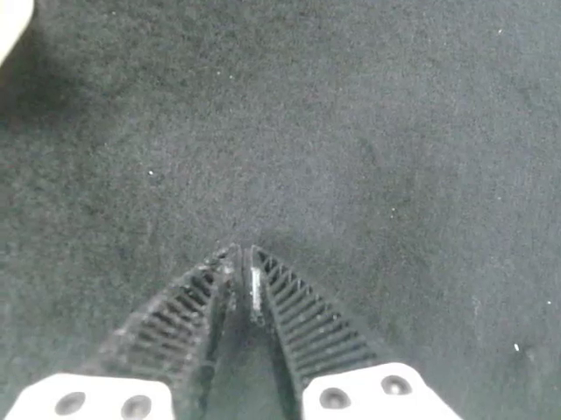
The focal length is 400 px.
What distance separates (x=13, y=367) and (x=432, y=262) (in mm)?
156

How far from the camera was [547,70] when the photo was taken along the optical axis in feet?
0.673

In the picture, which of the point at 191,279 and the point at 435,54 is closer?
the point at 191,279

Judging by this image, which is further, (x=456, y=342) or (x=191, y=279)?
(x=456, y=342)

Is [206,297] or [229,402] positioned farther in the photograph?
[229,402]

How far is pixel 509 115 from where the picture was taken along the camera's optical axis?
19.3cm

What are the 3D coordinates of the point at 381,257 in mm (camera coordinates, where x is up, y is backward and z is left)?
(-22, -163, -43)

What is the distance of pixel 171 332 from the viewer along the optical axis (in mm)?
91

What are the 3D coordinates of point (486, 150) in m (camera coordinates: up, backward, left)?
(0.025, -0.187, -0.098)

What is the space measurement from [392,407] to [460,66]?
166mm

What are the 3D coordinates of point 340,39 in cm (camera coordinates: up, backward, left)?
(6.9, -16.8, -2.7)

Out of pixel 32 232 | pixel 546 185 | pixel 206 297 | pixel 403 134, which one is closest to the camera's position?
pixel 206 297

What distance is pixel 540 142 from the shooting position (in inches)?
7.79

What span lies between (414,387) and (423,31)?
0.160 m

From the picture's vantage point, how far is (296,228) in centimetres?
15.3

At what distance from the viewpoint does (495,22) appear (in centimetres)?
19.7

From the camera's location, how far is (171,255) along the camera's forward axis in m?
0.137

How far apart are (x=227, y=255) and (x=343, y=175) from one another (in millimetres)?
64

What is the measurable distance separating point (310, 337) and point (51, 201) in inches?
3.65

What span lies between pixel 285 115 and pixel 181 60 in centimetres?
4.3

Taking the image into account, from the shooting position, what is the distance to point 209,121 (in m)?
0.147

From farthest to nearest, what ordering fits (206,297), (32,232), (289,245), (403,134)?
1. (403,134)
2. (289,245)
3. (32,232)
4. (206,297)

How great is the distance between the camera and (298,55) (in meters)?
0.161
